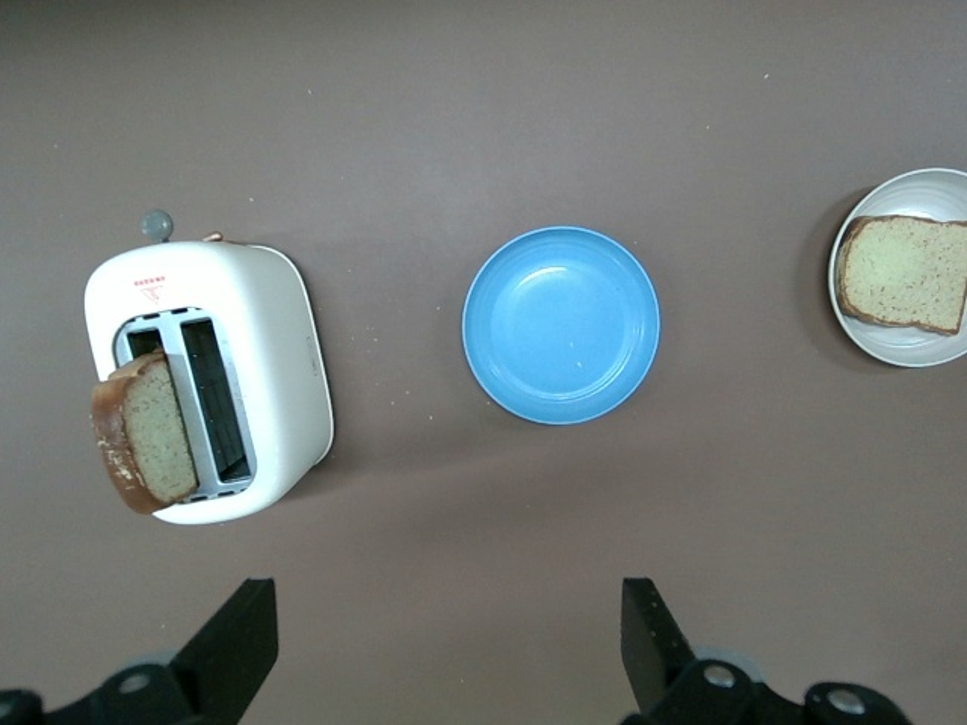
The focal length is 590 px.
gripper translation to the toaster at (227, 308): 0.19 metres left, 0.08 metres up and 0.29 metres forward
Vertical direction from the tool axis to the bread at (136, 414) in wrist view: up
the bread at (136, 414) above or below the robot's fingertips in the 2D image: above
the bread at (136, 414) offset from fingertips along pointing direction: 0.24 metres
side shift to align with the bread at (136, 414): 0.23 metres left
